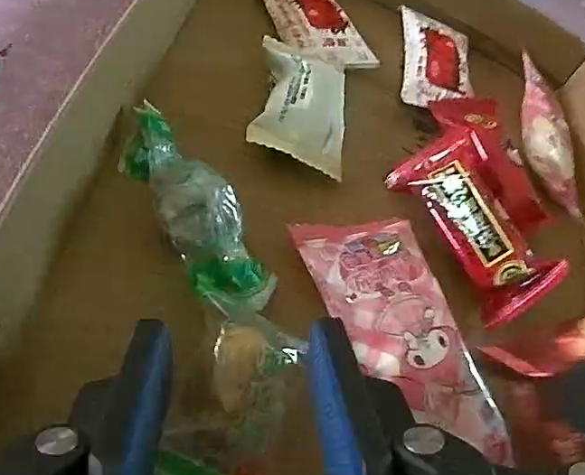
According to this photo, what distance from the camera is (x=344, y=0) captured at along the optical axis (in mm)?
246

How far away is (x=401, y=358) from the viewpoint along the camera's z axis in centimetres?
14.0

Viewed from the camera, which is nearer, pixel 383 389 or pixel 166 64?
pixel 383 389

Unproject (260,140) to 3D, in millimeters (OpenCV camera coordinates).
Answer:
(-10, -30, 170)

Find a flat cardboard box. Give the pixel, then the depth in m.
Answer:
(86, 87), 0.131 m

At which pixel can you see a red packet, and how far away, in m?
[475,213], 0.172 m

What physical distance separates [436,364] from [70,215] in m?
0.105

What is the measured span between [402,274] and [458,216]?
33 millimetres

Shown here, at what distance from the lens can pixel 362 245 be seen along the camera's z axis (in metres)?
0.159

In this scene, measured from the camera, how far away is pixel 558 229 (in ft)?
0.710

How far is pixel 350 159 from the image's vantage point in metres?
0.194

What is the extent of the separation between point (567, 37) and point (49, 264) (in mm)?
261

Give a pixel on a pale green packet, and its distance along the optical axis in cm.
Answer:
[298,109], 17.7 cm

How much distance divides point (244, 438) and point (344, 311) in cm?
4.2

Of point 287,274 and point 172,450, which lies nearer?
point 172,450

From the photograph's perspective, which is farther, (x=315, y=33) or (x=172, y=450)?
(x=315, y=33)

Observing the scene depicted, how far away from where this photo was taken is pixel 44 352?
12.6cm

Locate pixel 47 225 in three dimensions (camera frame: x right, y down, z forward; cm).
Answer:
(-6.0, -0.2, 12.8)

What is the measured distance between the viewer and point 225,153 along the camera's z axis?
176mm

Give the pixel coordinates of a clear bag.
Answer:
(240, 412)

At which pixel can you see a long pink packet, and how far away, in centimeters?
[393,312], 14.8 centimeters

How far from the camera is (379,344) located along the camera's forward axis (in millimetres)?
142
